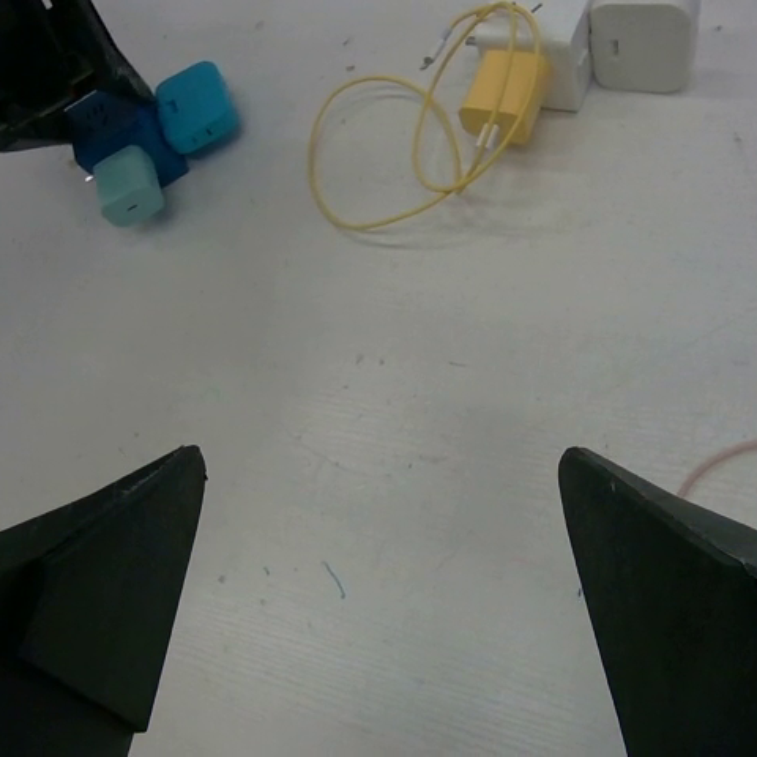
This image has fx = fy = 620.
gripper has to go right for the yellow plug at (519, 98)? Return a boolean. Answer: true
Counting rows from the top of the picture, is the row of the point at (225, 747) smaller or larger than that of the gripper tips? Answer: Larger.
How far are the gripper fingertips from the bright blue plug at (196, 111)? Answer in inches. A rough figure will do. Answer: 16 inches.
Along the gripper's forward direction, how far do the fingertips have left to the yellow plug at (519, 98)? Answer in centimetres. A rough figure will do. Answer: Roughly 27 centimetres.
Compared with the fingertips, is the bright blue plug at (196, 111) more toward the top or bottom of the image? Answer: Top.
